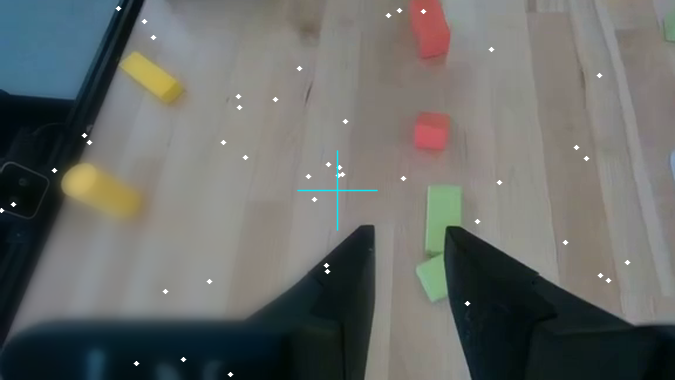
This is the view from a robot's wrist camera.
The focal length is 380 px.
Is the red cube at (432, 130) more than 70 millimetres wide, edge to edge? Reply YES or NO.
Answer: NO.
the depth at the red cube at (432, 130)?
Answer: ~359 millimetres.
